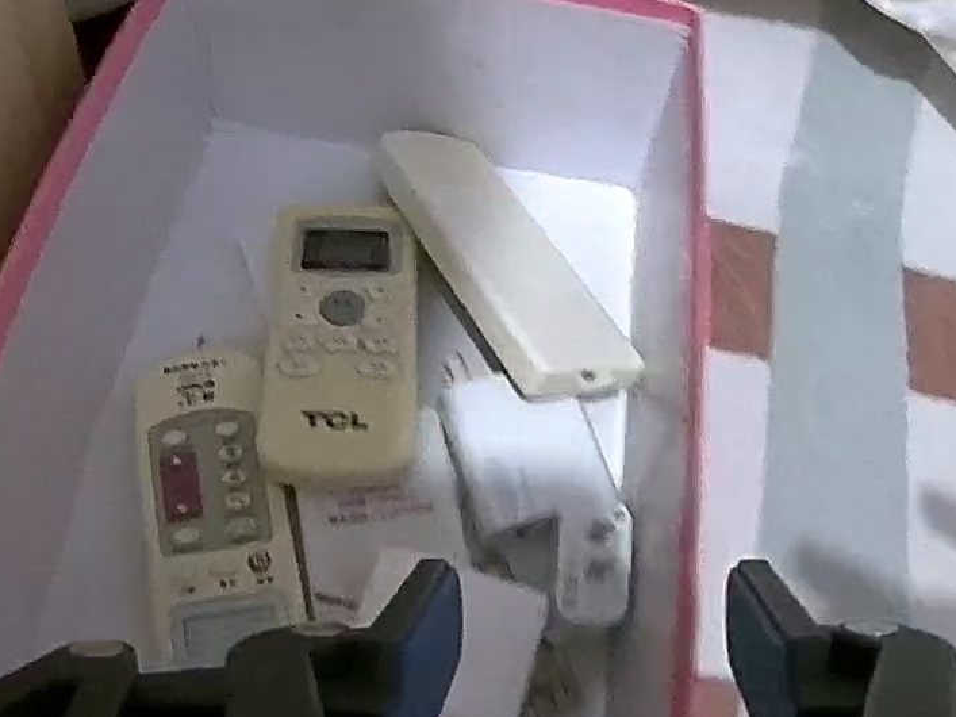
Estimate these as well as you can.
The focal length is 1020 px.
Tell me if the cream TCL remote @ 341,376 would slide into a 3 centimetres opening without touching the sides.
=> No
Which is closer: the pink box @ 250,84, the white charger block @ 506,621?
=> The white charger block
Tell me how far into the scene the cream TCL remote @ 341,376 sits, measured from the camera. In cm, please.
=> 33.7 centimetres
